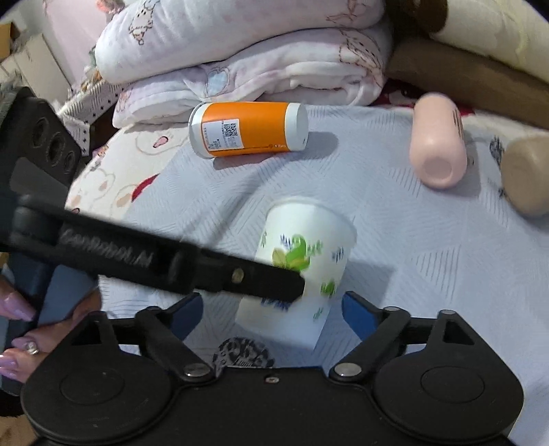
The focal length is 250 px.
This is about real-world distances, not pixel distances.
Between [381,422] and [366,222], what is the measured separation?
19.8cm

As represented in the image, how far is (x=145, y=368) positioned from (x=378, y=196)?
237 mm

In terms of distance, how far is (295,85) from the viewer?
1.115 ft

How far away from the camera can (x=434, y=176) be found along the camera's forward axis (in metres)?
0.201

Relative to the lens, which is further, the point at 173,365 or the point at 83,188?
the point at 83,188

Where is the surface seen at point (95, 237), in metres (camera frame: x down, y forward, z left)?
(-0.001, 0.067, 0.055)

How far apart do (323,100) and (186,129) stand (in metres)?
0.303

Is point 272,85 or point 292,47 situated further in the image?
point 272,85

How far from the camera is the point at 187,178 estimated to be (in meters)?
0.348

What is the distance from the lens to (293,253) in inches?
5.49

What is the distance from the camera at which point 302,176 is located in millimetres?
278

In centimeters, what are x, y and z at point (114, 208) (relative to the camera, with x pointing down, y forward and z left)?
(-5.7, 40.5, 28.8)

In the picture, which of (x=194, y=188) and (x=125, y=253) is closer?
(x=125, y=253)

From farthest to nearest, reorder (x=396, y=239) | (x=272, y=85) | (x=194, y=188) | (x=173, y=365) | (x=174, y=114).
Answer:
(x=174, y=114), (x=272, y=85), (x=194, y=188), (x=396, y=239), (x=173, y=365)

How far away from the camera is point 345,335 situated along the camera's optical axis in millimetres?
170

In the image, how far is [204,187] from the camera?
1.051 ft

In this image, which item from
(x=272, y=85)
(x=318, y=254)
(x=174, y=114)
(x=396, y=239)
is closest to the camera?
(x=318, y=254)

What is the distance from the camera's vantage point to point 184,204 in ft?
1.023

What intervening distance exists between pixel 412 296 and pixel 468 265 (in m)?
0.060

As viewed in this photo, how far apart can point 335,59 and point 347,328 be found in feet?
1.086

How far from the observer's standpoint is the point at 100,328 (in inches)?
2.67

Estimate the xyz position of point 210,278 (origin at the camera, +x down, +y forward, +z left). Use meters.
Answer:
(0.013, 0.085, 0.021)

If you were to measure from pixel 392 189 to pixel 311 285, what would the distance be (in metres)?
0.156
